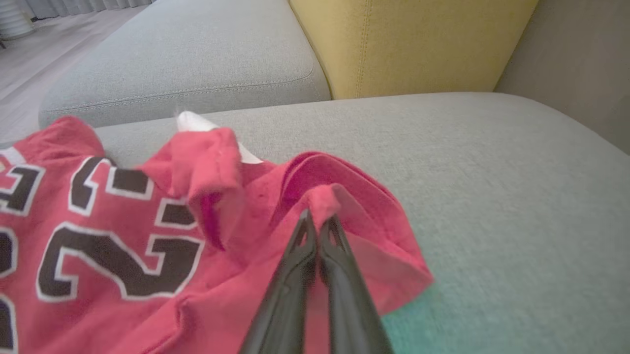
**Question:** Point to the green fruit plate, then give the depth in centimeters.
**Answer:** not found

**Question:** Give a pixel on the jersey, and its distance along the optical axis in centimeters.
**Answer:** column 123, row 221, 11.9 cm

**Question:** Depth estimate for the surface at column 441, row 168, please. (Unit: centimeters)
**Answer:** 20.9 cm

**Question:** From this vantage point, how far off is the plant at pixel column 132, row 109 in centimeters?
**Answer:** not in this picture

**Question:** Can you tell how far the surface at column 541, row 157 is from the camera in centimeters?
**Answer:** 22.3 cm

